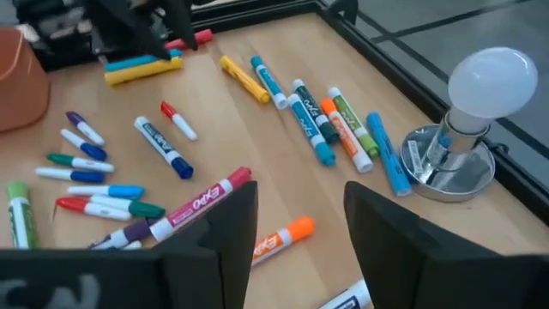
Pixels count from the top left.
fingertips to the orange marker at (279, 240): 174 mm
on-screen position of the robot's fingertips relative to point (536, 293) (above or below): above
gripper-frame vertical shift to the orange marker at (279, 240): 117 mm down
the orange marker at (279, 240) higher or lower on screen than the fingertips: lower
